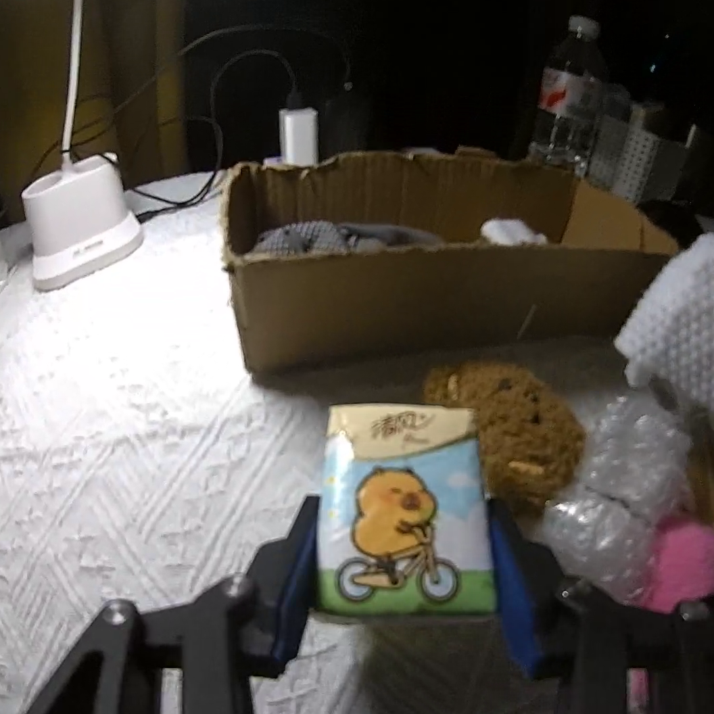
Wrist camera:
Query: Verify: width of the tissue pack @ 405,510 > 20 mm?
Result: Yes.
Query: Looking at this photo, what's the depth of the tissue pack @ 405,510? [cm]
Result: 10.2 cm.
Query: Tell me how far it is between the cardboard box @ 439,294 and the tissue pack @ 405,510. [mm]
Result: 107 mm.
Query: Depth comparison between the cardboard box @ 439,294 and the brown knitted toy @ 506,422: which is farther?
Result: The cardboard box.
